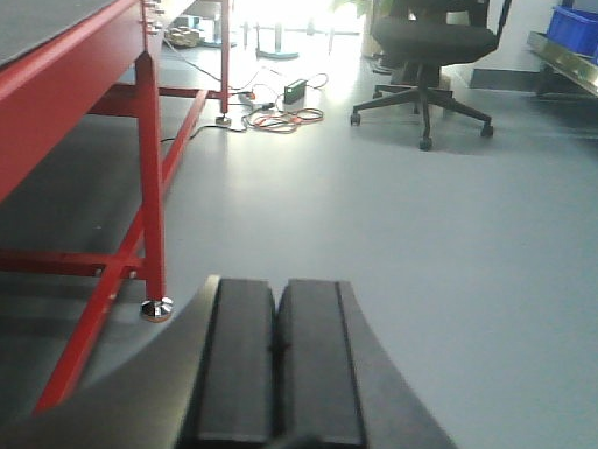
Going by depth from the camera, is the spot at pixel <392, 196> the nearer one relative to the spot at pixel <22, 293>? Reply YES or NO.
NO

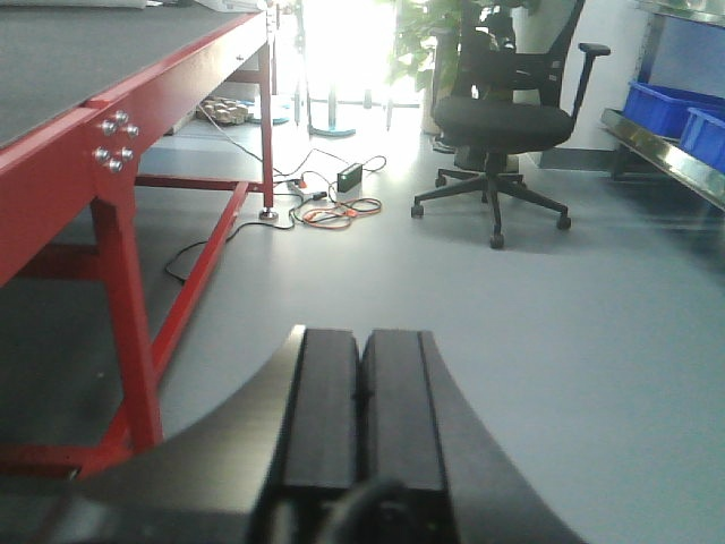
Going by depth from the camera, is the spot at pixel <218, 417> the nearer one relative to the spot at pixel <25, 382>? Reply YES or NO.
YES

